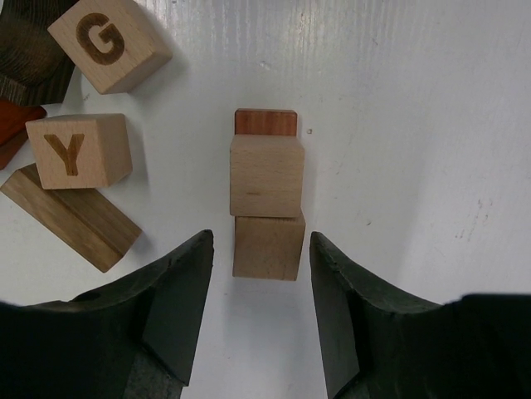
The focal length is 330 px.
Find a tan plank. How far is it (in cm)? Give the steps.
Location: (70, 218)
Endpoints: (20, 168), (126, 252)
Size in pixels = sqrt((126 - 20)^2 + (252 - 168)^2) = 135 px
Physical size ≈ 5.9 cm
Depth = focal length * physical size / size in pixels = 330 * 5.9 / 135 = 14.4 cm
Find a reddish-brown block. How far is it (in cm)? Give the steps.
Location: (265, 122)
Endpoints: (235, 121), (296, 123)
Size in pixels = sqrt((296 - 235)^2 + (123 - 121)^2) = 61 px
Physical size ≈ 2.9 cm
Depth = focal length * physical size / size in pixels = 330 * 2.9 / 61 = 15.7 cm
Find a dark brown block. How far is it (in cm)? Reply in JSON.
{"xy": [25, 50], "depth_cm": 13.7}
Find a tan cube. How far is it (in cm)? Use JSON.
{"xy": [265, 174], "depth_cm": 13.1}
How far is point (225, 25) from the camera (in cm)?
15.1
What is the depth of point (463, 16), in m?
0.154
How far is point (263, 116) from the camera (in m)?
0.153
